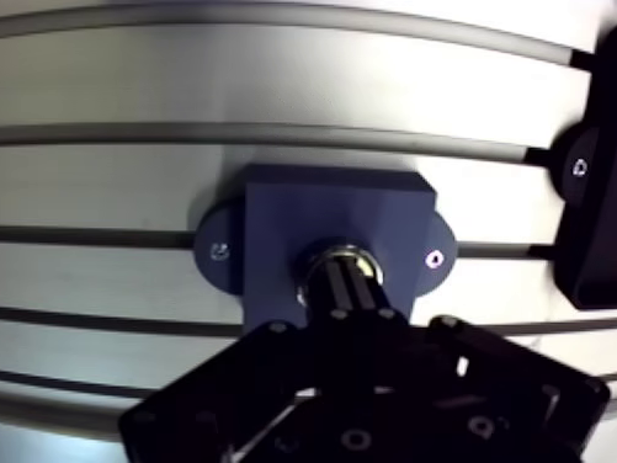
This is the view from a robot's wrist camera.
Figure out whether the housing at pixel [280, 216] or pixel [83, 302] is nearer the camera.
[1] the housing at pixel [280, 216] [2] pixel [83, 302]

1

